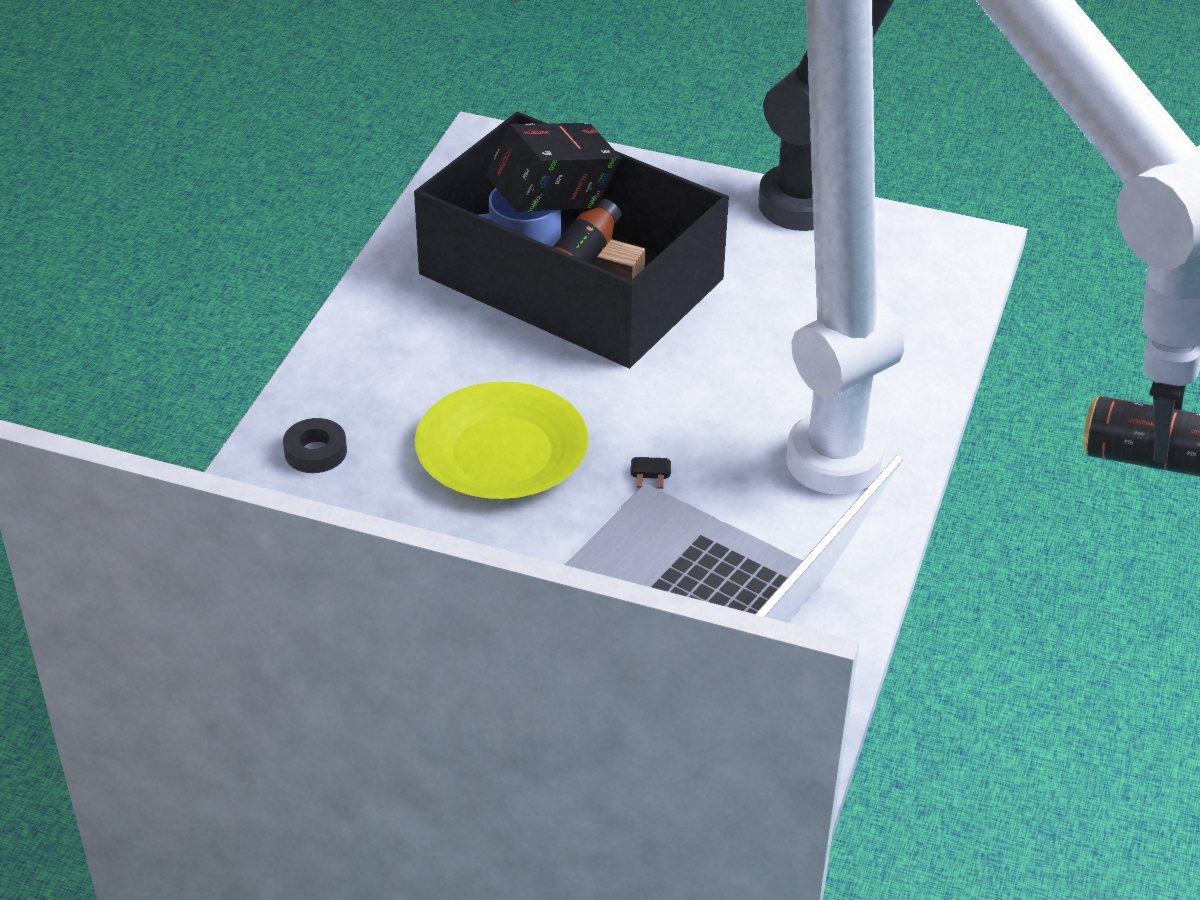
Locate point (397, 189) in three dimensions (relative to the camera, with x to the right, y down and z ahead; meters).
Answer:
(-0.399, -0.513, 4.093)

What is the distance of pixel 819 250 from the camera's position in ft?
6.680

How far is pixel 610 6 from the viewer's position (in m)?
4.607

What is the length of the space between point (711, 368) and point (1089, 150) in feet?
6.991

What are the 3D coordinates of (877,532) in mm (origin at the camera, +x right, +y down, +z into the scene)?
(287, 85, 2152)

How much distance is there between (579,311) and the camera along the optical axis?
233.2cm

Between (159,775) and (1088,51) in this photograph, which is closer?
(1088,51)

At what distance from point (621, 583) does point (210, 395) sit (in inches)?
83.53

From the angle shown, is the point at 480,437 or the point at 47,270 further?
the point at 47,270

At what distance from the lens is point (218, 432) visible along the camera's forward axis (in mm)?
3567

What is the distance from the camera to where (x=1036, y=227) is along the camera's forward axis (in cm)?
402.4

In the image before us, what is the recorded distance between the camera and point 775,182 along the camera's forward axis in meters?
2.545

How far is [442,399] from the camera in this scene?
2.265 m

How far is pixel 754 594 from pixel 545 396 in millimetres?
359

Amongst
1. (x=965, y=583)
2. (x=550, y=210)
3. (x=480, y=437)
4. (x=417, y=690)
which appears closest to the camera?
(x=417, y=690)

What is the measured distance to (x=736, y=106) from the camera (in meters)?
4.321

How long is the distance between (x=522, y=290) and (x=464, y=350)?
9.5 cm
